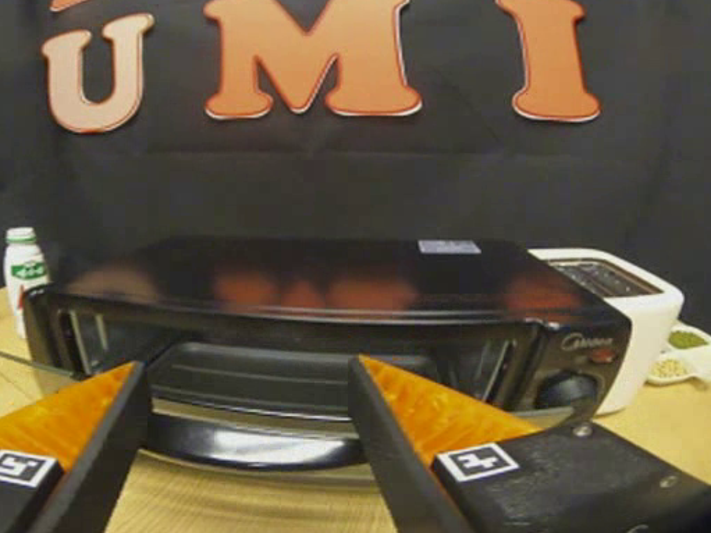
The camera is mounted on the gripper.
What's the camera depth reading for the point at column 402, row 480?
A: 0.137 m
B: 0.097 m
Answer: B: 0.097 m
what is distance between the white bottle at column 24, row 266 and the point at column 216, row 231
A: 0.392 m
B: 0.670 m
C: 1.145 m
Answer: A: 0.392 m
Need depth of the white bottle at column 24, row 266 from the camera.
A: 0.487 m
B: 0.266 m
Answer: A: 0.487 m
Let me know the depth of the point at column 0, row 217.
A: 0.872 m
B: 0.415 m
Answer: A: 0.872 m
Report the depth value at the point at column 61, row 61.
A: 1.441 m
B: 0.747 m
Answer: B: 0.747 m
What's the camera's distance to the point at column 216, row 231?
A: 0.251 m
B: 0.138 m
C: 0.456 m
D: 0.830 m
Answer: D: 0.830 m
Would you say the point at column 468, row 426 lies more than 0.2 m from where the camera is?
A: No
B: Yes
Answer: A: No
